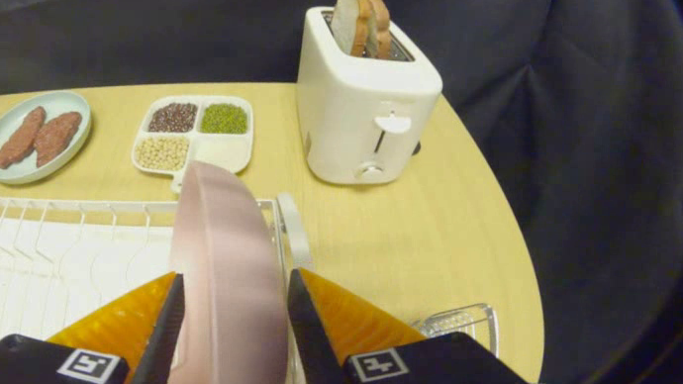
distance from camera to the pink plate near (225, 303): 10.4 cm
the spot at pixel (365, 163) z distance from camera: 37.1 cm
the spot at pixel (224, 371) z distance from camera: 8.7 cm
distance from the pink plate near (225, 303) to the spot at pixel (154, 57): 59.0 cm
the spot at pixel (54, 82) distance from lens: 43.1 cm
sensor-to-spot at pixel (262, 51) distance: 54.2 cm
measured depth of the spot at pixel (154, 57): 47.8 cm
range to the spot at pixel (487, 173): 49.6 cm
